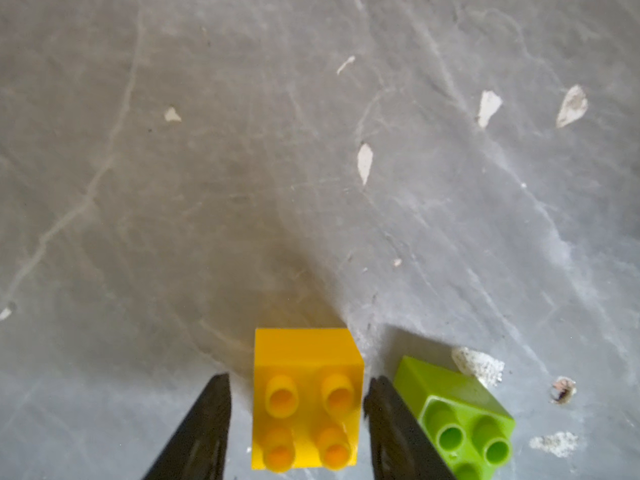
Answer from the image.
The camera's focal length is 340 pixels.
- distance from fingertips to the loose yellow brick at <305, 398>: 5mm
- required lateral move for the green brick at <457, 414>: Right
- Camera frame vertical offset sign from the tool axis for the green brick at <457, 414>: Down
